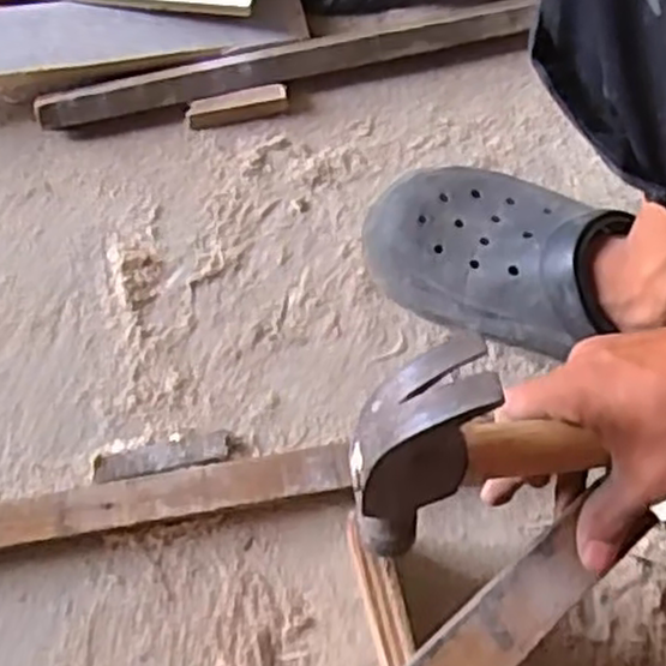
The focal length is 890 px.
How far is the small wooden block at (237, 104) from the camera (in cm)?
70.5
